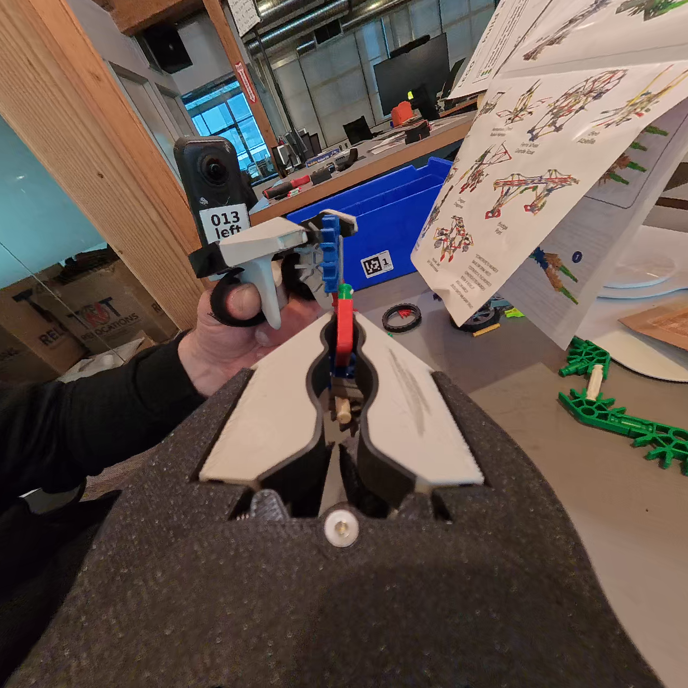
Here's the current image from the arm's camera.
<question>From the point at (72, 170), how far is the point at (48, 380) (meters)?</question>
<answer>approx. 2.624 m</answer>
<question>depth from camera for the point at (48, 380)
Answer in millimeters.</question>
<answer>approx. 2362 mm</answer>
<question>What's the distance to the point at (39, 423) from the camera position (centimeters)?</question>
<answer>approx. 29.4 cm</answer>
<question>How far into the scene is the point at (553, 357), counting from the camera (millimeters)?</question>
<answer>approx. 227 mm</answer>
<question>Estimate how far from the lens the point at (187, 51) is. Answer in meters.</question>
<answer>approx. 4.463 m</answer>
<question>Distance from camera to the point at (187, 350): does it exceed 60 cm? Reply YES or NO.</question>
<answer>NO</answer>
